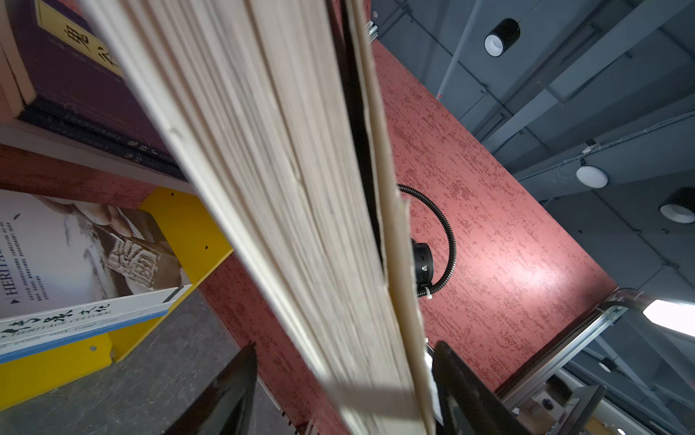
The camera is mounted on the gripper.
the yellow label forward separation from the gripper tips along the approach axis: 177 millimetres.
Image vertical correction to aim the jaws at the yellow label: Up.
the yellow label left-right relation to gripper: Left.
